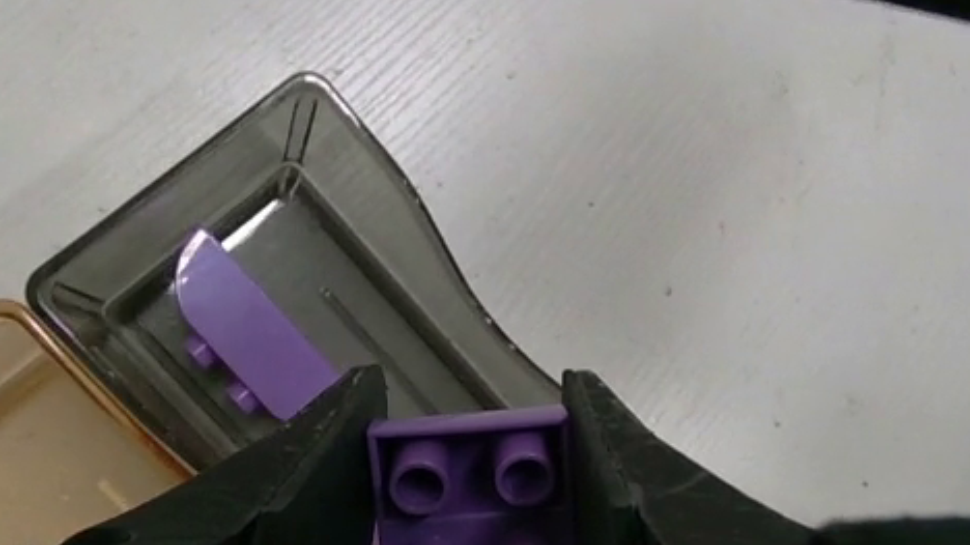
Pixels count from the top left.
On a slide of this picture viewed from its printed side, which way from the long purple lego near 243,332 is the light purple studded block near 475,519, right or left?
right
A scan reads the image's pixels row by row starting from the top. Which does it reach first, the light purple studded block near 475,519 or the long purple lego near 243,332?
the long purple lego
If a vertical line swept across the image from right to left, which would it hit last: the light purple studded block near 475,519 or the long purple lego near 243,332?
the long purple lego
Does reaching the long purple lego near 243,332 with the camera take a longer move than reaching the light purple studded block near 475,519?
yes
